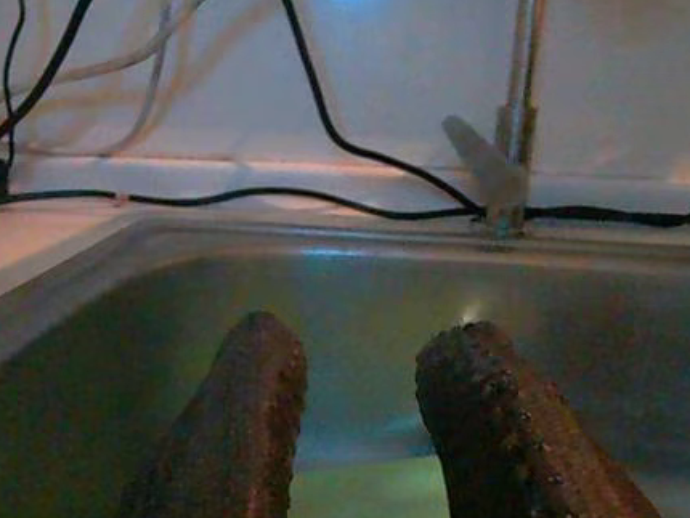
1. Need depth of the spot at pixel (369, 28) from the camera.
469 mm
2. Judging from the image, how far is the spot at pixel (572, 182) from the spot at pixel (137, 7)?
344 mm
3. How far away from the viewer does the spot at pixel (137, 7) sit?
467 mm
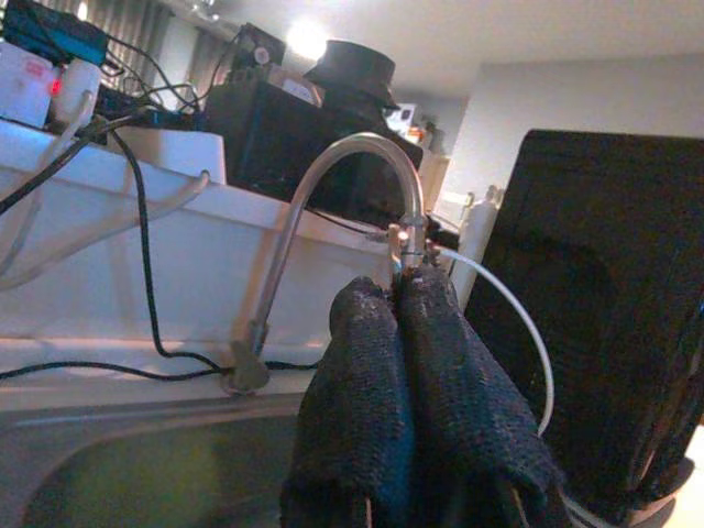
4. Need depth of the spot at pixel (626, 497) from the camera.
516 mm
5. Judging from the image, how far is the spot at pixel (241, 301) from the spot at pixel (477, 416)?
518 mm
6. How far away from the viewer does the spot at pixel (633, 454) sit?
509 mm
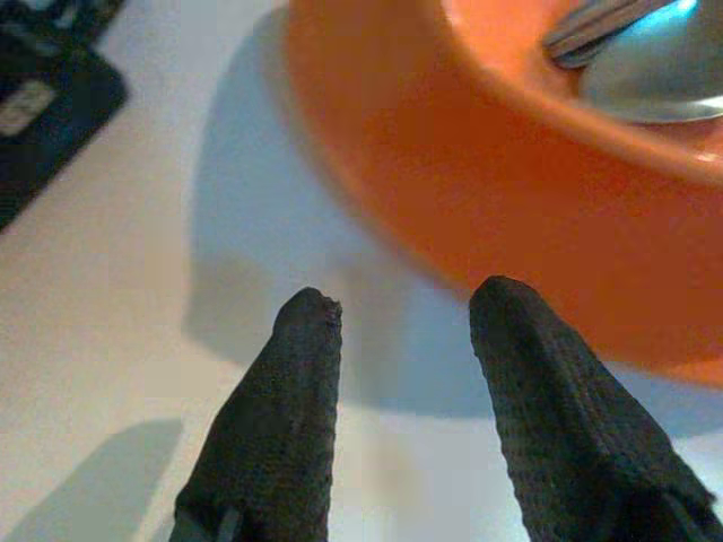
7. Need depth of the spot at pixel (304, 220) from the camera.
162 mm
8. Judging from the image, how far is the spot at pixel (191, 216) from the spot at pixel (153, 436)?
77 mm
9. How far away from the viewer does the spot at pixel (280, 253) sit?
159 mm
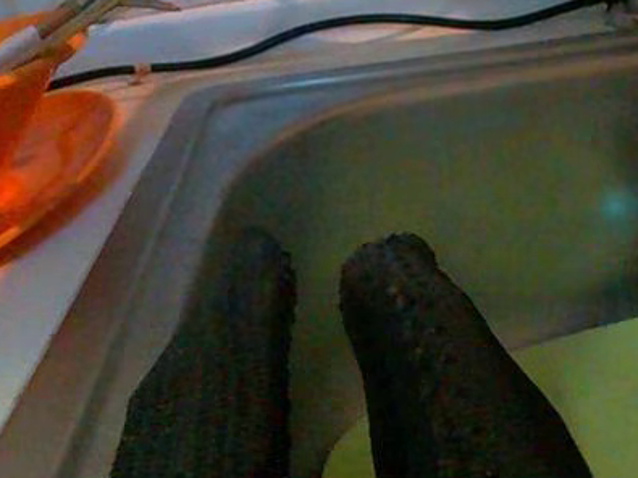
10. Need depth of the spot at pixel (44, 452) from the camera.
136 mm
11. Judging from the image, how far is the spot at pixel (181, 191) from the spot at pixel (231, 44)?
177 mm
12. How far away from the viewer does the spot at pixel (231, 44) sit?
394 mm
